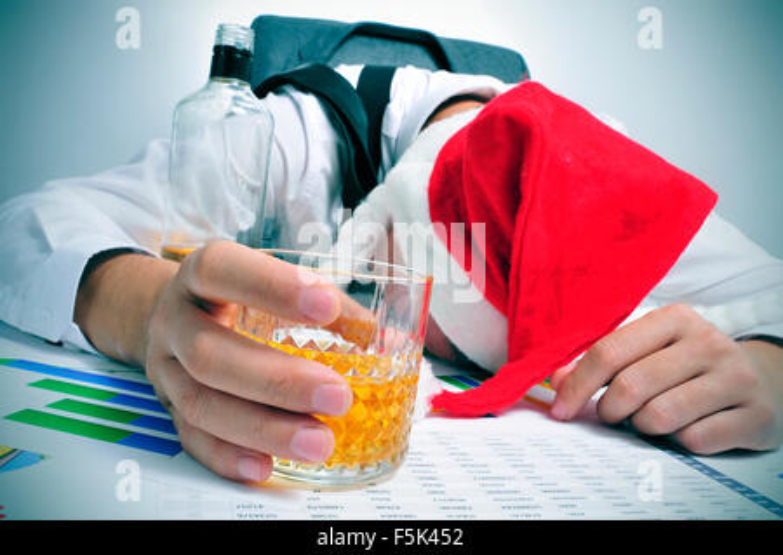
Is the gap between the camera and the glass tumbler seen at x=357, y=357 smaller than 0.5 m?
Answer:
yes
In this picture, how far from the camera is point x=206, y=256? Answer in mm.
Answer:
216
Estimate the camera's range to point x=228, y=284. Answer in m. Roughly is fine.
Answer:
0.21
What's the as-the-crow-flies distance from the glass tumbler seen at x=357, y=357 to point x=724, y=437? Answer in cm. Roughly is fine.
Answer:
21
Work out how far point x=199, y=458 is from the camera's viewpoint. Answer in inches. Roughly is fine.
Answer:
9
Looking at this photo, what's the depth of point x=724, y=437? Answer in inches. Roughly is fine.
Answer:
12
